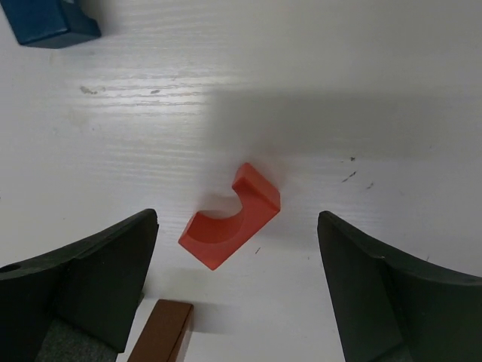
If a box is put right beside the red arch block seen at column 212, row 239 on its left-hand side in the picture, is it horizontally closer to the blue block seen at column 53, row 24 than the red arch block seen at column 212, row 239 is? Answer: yes
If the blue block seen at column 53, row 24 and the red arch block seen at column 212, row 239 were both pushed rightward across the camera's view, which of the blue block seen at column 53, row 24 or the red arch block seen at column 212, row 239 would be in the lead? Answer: the red arch block
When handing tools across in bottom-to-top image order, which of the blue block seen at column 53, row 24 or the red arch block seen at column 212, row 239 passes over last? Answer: the blue block
